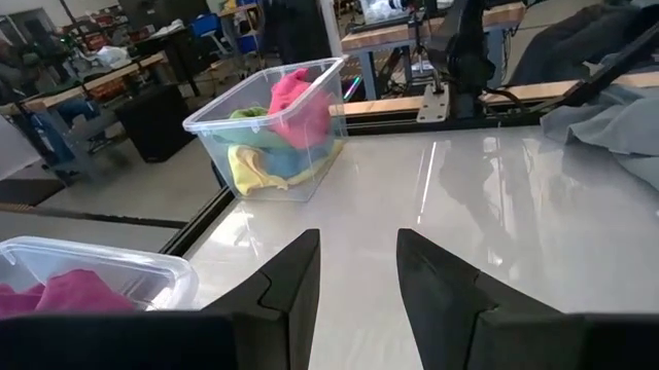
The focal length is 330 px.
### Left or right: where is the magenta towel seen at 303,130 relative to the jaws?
left

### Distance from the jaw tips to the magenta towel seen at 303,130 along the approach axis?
386 mm

